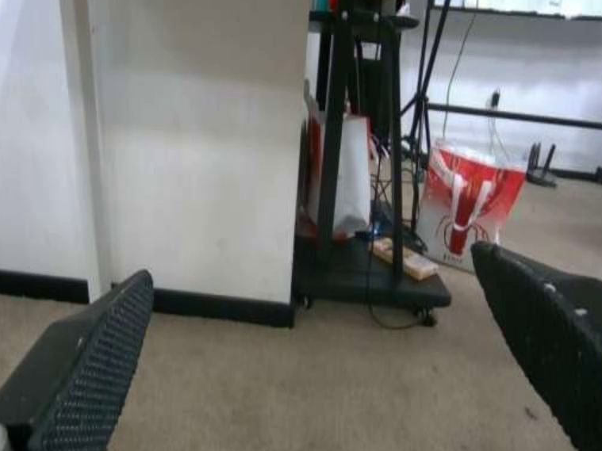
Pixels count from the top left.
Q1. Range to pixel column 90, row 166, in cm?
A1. The distance between the lens and pixel column 90, row 166 is 74.4 cm.

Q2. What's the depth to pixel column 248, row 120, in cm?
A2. Measured from the camera, pixel column 248, row 120 is 82.3 cm away.

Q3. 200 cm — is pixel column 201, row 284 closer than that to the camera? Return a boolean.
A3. True

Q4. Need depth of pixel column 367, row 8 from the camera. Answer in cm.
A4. From the lens, pixel column 367, row 8 is about 91.2 cm away.

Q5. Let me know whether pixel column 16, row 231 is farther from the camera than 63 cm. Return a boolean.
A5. True

